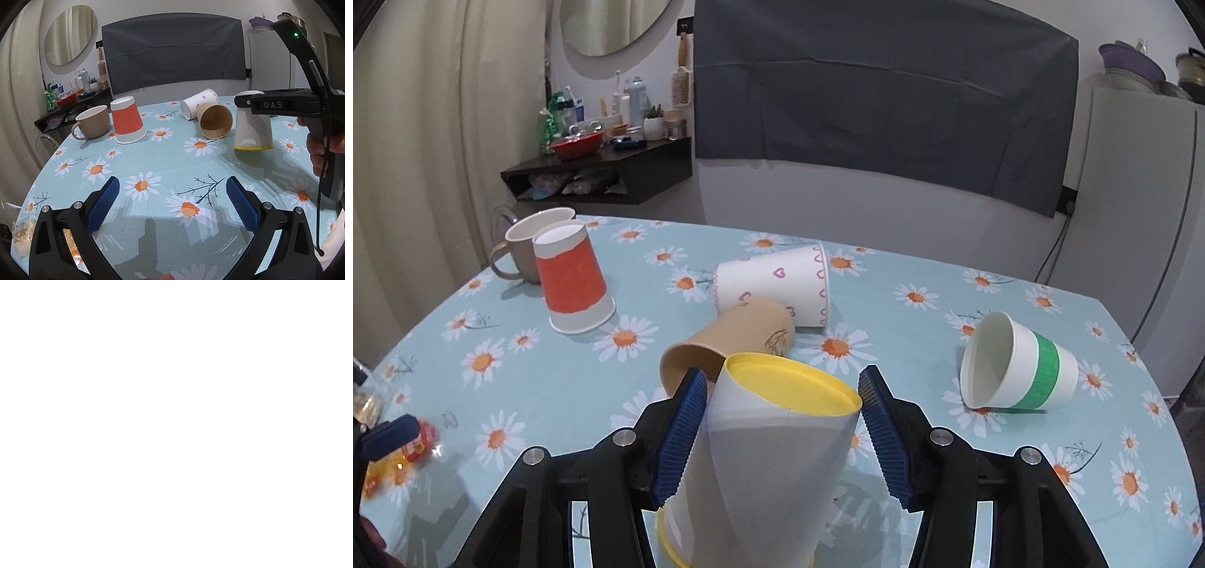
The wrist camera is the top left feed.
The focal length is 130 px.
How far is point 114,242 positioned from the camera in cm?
10.4

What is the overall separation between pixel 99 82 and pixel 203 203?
106.1 centimetres

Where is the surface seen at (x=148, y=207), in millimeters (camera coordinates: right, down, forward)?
(-29, 83, 148)

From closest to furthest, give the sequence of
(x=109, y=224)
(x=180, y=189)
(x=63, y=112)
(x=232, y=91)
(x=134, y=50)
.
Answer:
(x=109, y=224)
(x=180, y=189)
(x=63, y=112)
(x=134, y=50)
(x=232, y=91)

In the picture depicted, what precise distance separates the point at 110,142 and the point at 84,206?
9.80 inches

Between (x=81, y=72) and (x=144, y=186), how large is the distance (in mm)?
1080

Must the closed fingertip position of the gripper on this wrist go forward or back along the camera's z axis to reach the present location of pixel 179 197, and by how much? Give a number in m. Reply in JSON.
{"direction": "forward", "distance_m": 0.027}

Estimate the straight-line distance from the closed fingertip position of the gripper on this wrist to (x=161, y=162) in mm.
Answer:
90

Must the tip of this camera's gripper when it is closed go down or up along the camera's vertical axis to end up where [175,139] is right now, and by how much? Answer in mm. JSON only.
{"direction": "up", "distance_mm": 36}

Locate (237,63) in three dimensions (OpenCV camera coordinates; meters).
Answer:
(0.570, -0.672, 0.917)

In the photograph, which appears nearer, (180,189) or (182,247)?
(182,247)

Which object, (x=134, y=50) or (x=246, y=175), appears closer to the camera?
(x=246, y=175)

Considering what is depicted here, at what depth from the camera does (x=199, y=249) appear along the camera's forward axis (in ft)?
0.32

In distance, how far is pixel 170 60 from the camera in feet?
2.83

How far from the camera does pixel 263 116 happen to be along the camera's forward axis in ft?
0.52

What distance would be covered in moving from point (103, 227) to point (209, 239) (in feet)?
0.41

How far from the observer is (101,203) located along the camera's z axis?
76 mm

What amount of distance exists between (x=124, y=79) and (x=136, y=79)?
0.10 m

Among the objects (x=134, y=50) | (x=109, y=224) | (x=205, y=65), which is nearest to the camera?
(x=109, y=224)

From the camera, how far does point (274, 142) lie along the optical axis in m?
0.23

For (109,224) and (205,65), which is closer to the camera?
(109,224)

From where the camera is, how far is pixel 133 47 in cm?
77.8

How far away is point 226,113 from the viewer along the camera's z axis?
0.826 ft

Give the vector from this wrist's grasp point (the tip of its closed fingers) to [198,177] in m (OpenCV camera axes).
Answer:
(0.038, 0.018, 0.052)

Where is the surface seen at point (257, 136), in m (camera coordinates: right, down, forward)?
(0.124, -0.007, 0.164)

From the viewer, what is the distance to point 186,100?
0.33m

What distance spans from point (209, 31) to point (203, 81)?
451 millimetres
